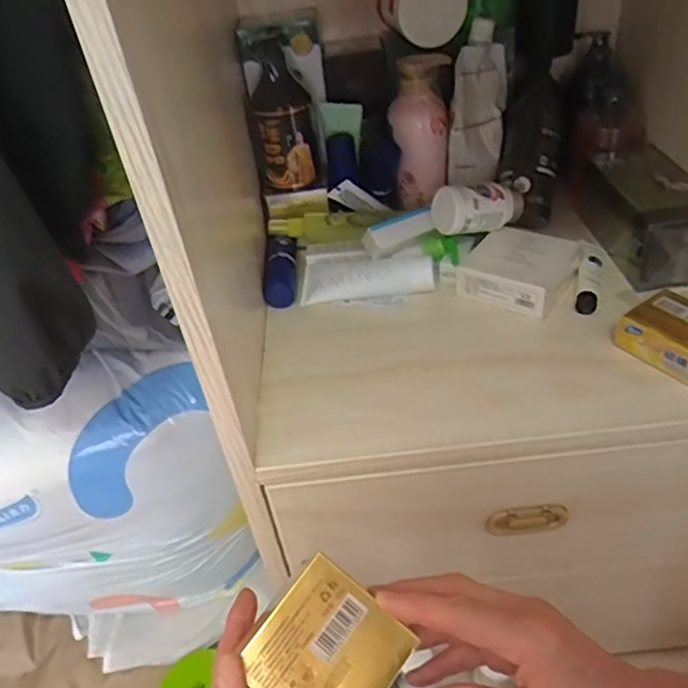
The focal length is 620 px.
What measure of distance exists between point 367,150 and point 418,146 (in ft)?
0.214

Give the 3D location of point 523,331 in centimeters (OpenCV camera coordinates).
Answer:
(17.8, -1.3, 61.6)

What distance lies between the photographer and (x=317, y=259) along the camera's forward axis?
71.6 cm

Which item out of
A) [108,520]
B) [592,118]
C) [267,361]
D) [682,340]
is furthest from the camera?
[592,118]

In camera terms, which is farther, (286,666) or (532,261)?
(532,261)

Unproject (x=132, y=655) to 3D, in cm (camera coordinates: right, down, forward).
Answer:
(-26.4, 39.0, 77.9)

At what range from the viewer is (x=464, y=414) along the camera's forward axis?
20.79 inches

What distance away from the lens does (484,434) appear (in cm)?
51.4

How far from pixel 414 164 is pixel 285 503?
0.423m

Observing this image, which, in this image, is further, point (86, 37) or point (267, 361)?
point (267, 361)

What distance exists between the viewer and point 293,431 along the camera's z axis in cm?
54.3

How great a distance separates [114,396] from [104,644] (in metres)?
0.345

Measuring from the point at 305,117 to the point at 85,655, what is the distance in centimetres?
72.1

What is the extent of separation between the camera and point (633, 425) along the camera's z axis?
0.503 meters

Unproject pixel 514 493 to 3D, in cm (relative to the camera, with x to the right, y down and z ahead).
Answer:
(15.2, 13.3, 55.4)

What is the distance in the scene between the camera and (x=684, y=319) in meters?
0.548

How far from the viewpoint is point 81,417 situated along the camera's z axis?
652mm

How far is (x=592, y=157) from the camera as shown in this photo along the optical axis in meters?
0.739

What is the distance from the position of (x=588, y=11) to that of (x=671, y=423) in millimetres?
613

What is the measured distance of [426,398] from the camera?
0.548m

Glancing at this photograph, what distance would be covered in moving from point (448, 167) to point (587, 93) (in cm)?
21.7

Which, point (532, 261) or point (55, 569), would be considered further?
point (55, 569)

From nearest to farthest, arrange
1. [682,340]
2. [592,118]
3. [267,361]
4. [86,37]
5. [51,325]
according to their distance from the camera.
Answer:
[86,37], [51,325], [682,340], [267,361], [592,118]
